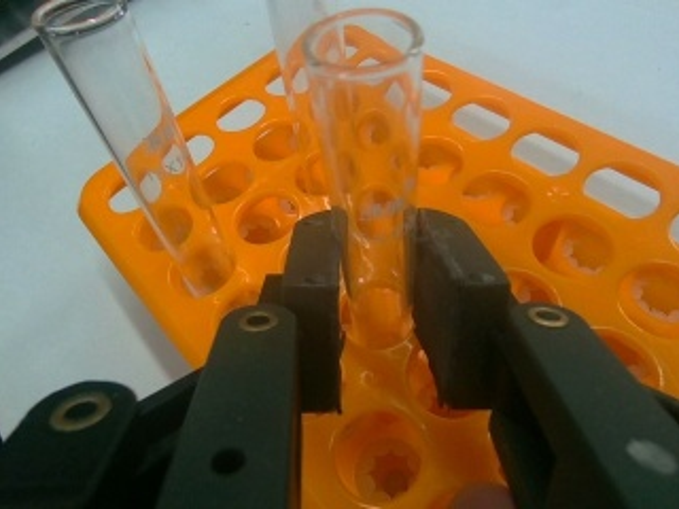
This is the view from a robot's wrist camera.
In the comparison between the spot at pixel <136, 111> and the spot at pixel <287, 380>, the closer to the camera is the spot at pixel <287, 380>.
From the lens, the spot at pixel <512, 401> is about 2.9 inches away.
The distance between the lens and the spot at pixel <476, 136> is 6.0 inches.
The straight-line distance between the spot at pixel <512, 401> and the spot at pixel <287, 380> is 1.5 inches.
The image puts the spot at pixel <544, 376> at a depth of 2.4 inches.
